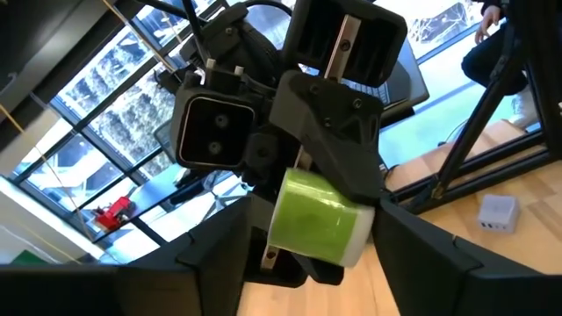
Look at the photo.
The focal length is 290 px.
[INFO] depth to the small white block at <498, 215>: 18 in.
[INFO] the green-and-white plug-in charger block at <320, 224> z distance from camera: 4 in.
